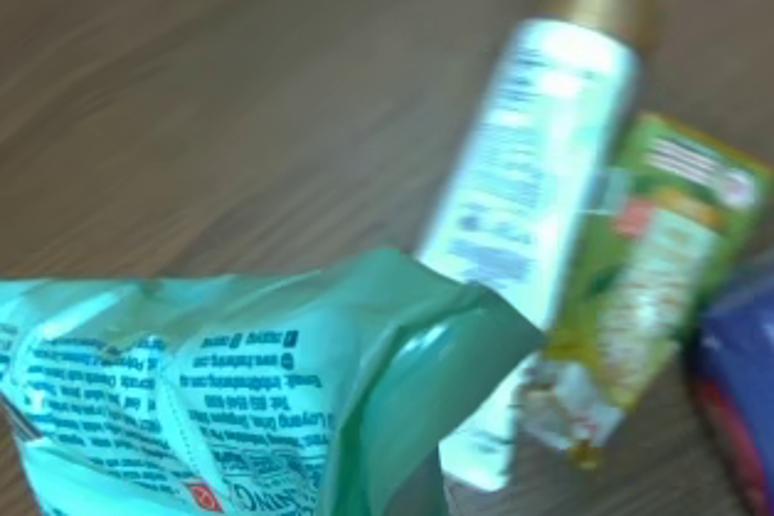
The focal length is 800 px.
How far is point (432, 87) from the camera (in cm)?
36.8
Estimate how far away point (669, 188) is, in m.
0.296
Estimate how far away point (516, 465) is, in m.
0.353
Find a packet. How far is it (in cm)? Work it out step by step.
Position in the image: (681, 198)
Opposite edges: (547, 443), (710, 139)
Apparent size = √((710 − 547)² + (443 − 139)²) = 345 px
Real size ≈ 13.1 cm
Distance = focal length × real size / apparent size = 800 × 13.1 / 345 = 30.4 cm
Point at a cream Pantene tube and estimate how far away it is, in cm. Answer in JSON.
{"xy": [565, 80], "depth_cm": 31.3}
